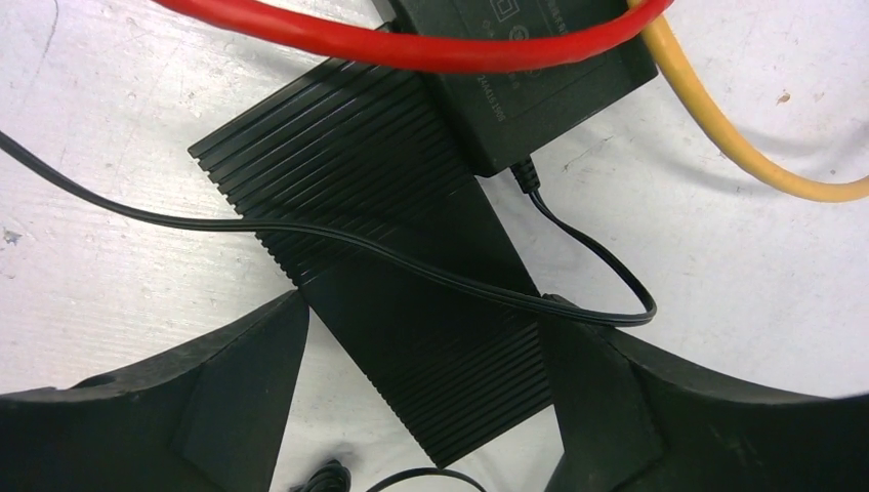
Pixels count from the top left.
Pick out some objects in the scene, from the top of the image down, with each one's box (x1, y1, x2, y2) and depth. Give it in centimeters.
- red cable: [154, 0, 673, 73]; 8.6 cm
- black power adapter: [375, 0, 657, 177]; 12.0 cm
- yellow cable: [642, 16, 869, 202]; 10.8 cm
- thin black cable: [528, 190, 657, 316]; 18.3 cm

